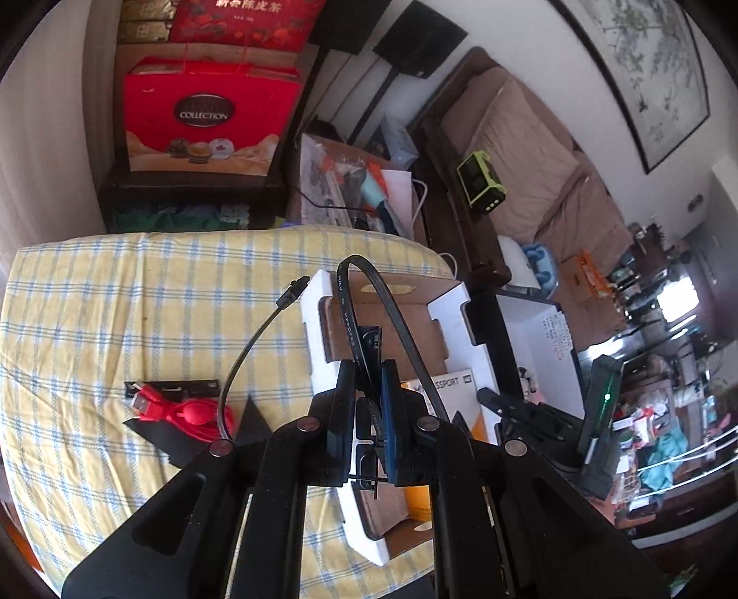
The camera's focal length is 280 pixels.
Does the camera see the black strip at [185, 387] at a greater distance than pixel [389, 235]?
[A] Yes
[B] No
[B]
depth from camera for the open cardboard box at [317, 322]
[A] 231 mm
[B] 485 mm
[A]
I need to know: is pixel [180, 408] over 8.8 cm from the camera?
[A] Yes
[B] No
[A]
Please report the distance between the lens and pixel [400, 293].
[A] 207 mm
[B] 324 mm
[B]
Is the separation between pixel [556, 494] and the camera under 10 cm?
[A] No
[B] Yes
[B]
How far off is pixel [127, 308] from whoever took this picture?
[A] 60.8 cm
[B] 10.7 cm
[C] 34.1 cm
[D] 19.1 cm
[D]
